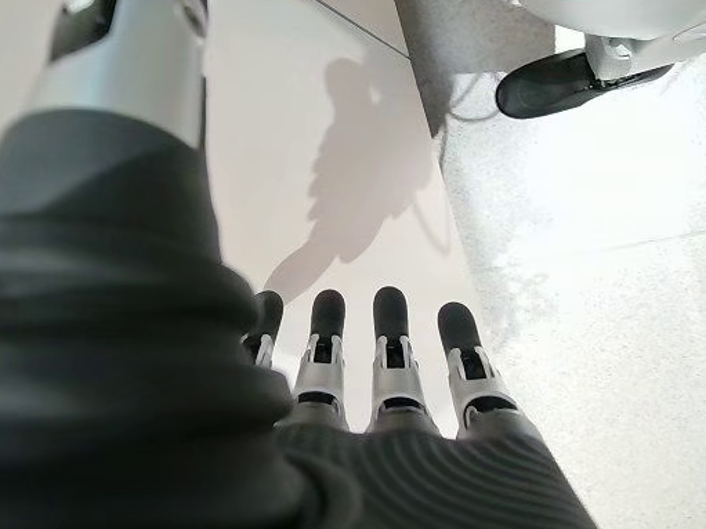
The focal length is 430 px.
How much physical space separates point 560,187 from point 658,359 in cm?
24.4

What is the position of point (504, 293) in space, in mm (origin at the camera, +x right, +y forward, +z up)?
(212, 625, -38)

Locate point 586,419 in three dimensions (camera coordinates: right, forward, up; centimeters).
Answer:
(31.3, 63.1, -20.4)

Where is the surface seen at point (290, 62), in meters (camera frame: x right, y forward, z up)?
(-0.042, 0.277, 0.135)

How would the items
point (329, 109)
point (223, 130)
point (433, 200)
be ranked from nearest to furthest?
point (223, 130) → point (329, 109) → point (433, 200)

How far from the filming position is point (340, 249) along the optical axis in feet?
1.011

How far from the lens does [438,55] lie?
58.8cm

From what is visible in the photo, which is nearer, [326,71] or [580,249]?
[326,71]

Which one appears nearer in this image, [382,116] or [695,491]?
[382,116]

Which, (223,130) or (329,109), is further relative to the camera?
(329,109)

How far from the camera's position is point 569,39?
1.725 feet

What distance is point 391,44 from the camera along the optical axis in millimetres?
460

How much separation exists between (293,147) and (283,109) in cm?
2.4

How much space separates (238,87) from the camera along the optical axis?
9.03 inches

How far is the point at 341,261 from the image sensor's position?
308mm

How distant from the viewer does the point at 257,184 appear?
236 millimetres

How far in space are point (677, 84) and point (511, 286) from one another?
303 mm

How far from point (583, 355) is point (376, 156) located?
42.1 cm

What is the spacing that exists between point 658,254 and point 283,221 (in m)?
0.503

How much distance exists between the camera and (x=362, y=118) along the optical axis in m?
0.366

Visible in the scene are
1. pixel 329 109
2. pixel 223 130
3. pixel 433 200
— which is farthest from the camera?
pixel 433 200

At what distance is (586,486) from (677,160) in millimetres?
449

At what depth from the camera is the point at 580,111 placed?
536 mm
